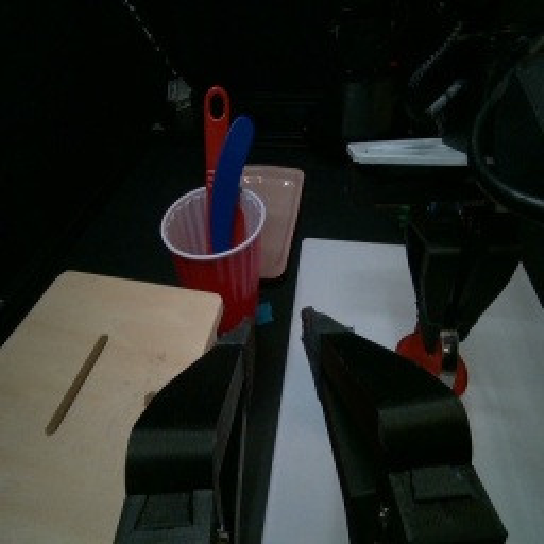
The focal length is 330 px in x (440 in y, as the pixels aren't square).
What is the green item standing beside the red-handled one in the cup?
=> The item beside the red-handled one is blue, not green, and it looks like a flat blade or handle with a rounded end.
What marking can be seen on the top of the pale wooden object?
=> A long, narrow slot
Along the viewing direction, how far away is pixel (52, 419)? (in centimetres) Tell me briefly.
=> Looks like 19.3 centimetres.
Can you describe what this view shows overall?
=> Two black gripper fingers reach over a dark surface, with a pale wooden object on the left and a large white sheet-like surface on the right. A plastic cup holding utensil-like items stands beyond the fingers, in front of a pinkish tray. Another black gripper is at the right, near a round red object, and the background is very dark.
